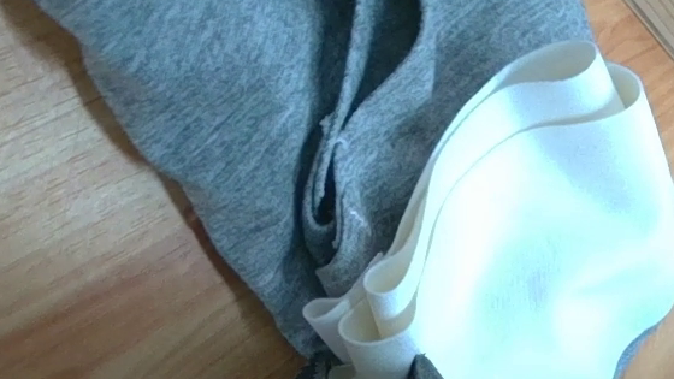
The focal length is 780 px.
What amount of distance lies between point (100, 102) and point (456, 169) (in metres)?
0.06

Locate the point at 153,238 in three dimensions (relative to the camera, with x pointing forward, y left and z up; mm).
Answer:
(125, 29, -8)

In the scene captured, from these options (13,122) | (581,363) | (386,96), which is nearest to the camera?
(13,122)

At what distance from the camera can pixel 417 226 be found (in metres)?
0.13

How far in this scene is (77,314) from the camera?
0.12 metres

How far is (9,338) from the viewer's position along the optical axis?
113 millimetres

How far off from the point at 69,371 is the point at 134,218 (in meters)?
0.03

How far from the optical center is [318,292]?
0.14 meters

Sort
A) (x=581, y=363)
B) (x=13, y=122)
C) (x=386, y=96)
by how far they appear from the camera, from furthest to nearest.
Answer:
(x=581, y=363) > (x=386, y=96) > (x=13, y=122)

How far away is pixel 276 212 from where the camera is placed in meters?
0.13

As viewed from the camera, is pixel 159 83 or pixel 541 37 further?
pixel 541 37

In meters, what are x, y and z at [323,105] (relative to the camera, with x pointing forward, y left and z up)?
(0.132, 0.002, 0.014)

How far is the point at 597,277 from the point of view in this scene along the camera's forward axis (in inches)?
6.00

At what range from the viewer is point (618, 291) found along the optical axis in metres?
0.15

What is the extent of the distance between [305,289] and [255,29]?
0.04 m

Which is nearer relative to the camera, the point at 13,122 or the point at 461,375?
the point at 13,122

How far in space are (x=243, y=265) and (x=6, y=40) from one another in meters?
0.05

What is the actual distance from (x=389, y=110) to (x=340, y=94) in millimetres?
11

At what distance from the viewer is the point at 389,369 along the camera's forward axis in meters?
0.13

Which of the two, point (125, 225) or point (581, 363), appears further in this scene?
point (581, 363)

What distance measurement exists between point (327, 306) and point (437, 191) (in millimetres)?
27

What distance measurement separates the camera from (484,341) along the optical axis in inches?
5.76

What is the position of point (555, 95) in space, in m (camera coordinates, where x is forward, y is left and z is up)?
(0.133, -0.037, 0.016)
